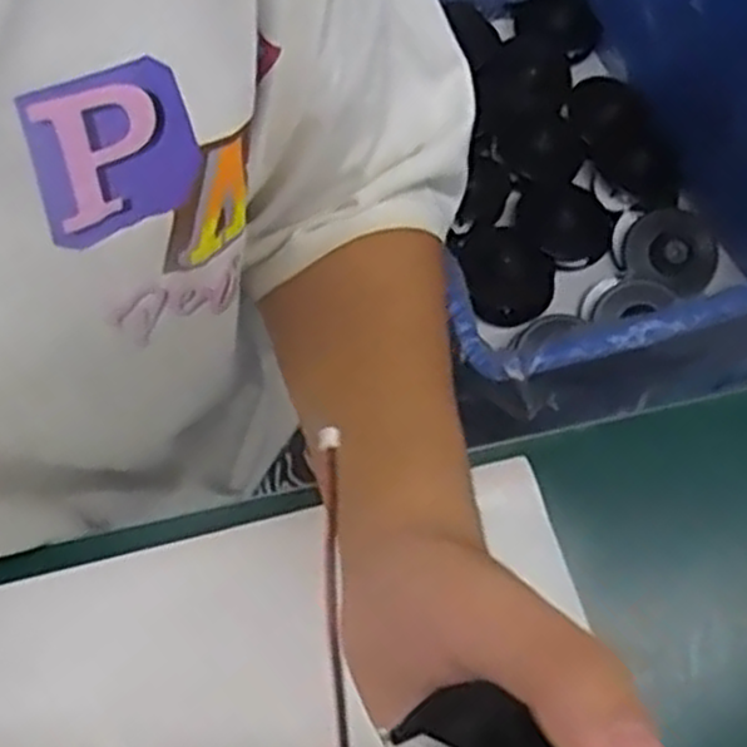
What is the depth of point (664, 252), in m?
0.942
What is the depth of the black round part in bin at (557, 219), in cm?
97.4
